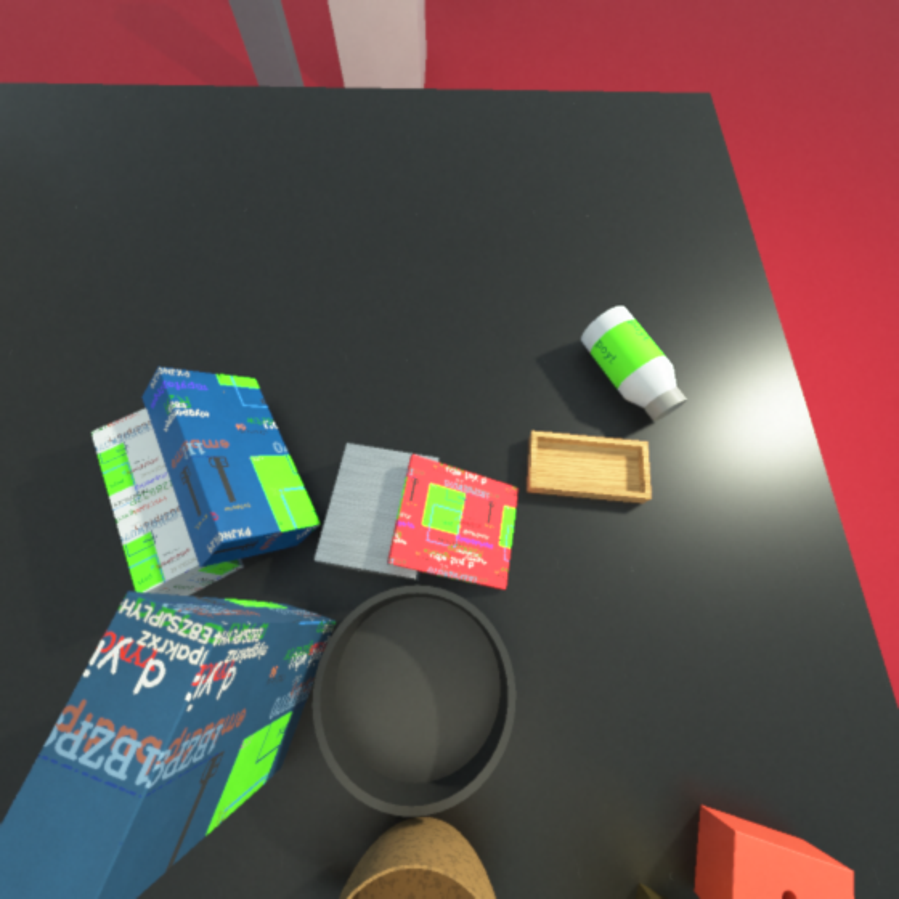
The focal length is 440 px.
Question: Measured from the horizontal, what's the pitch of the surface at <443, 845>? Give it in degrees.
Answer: 87

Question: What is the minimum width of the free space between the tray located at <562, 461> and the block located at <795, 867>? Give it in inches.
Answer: 8.0

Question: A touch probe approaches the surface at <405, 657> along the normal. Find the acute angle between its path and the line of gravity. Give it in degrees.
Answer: 0

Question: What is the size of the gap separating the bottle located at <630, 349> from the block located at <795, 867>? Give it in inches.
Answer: 10.6

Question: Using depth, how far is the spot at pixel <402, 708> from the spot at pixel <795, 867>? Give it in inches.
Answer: 9.4

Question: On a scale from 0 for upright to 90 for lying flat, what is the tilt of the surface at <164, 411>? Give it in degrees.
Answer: 51

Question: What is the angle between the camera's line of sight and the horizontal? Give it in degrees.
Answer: 69

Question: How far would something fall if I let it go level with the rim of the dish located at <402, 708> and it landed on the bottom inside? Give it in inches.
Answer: 1.3

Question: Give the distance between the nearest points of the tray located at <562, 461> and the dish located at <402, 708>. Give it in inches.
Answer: 4.0

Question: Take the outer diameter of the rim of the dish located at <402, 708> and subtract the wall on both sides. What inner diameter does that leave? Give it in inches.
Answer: 4.7

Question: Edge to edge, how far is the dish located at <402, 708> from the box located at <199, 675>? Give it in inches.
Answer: 0.3

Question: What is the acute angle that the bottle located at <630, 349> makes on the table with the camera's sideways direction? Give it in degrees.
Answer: 62

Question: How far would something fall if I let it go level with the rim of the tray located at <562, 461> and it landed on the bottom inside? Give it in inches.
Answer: 0.4

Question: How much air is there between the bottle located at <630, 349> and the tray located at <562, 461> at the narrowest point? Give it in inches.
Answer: 0.8

